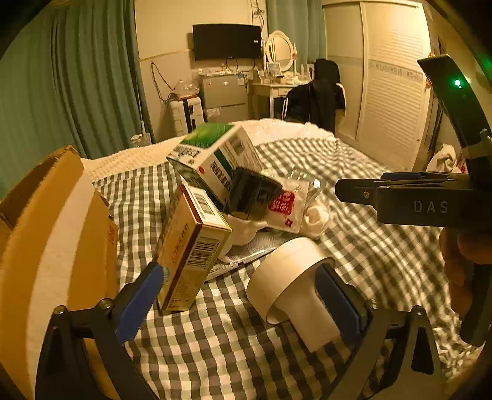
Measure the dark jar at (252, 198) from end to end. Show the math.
Actual size ~ 4.7 cm
Edge pixels: (247, 219), (260, 172)
Size in pixels = sqrt((260 - 247)**2 + (219 - 172)**2) = 49 px
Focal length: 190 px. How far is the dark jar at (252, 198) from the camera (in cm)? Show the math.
Depth = focal length * actual size / size in pixels = 190 * 4.7 / 49 = 18.2 cm
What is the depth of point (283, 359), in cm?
12.3
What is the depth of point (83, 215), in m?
0.145
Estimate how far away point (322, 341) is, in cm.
11.4
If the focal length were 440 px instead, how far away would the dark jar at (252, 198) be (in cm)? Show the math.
Depth = focal length * actual size / size in pixels = 440 * 4.7 / 49 = 42.2 cm
